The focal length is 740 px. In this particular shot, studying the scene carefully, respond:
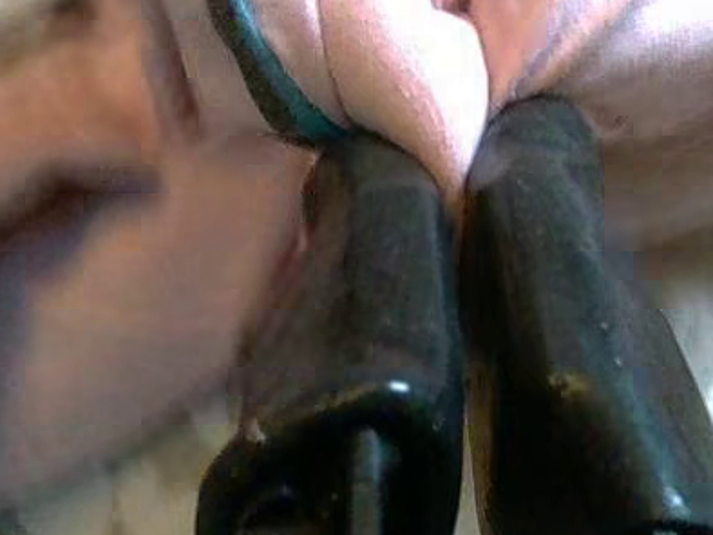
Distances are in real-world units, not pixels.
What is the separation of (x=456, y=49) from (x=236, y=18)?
2.3cm

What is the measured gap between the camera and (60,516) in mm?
195

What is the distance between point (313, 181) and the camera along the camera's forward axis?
7.4 centimetres

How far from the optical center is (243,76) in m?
0.081

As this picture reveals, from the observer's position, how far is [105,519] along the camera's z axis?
19.1cm

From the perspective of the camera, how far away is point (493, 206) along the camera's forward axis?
6.6cm

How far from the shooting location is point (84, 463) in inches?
7.07

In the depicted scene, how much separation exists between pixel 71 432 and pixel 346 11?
5.04 inches

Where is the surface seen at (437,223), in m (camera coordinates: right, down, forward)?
(0.007, -0.004, 0.064)

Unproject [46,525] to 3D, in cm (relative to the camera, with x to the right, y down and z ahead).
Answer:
(-7.8, 6.5, 19.7)

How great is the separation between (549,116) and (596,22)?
0.045 ft

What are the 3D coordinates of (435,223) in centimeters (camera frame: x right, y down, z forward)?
(0.7, -0.4, 6.3)

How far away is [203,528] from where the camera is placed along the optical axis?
0.223 feet

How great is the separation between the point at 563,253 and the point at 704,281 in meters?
0.131

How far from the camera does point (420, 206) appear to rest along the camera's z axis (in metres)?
0.064

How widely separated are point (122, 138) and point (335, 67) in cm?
7.8

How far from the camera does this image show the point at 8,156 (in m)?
0.140

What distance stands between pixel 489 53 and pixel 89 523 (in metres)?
0.165

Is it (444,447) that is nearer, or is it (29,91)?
(444,447)
